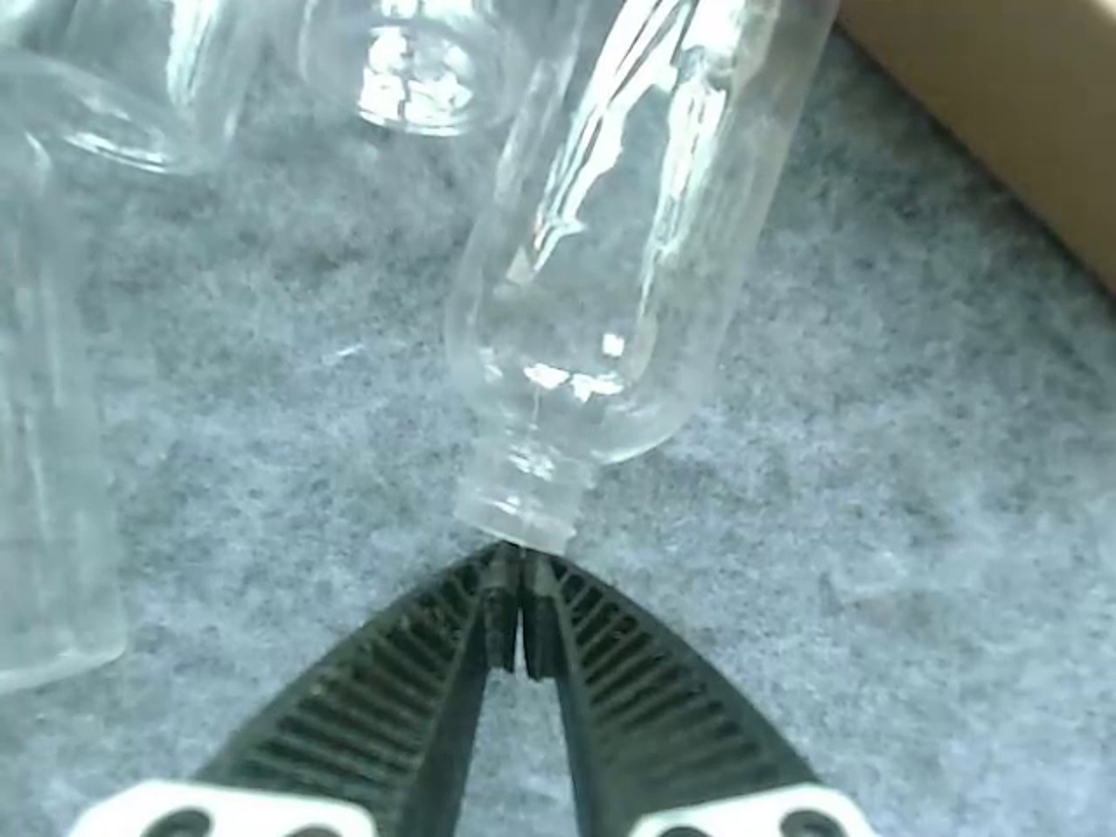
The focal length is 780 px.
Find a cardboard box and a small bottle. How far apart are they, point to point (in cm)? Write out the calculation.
Cardboard box: at (1017, 74), depth: about 12.8 cm
Small bottle: at (614, 239), depth: about 14.4 cm
Gap across the image: about 6.9 cm
Depth gap = 14.4 - 12.8 = 1.6 cm
Total distance = sqrt(gap across the image^2 + depth gap^2) = sqrt(6.9^2 + 1.6^2) = 7.1 cm
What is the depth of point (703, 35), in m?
0.14
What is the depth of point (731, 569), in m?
0.14
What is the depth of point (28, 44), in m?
0.15
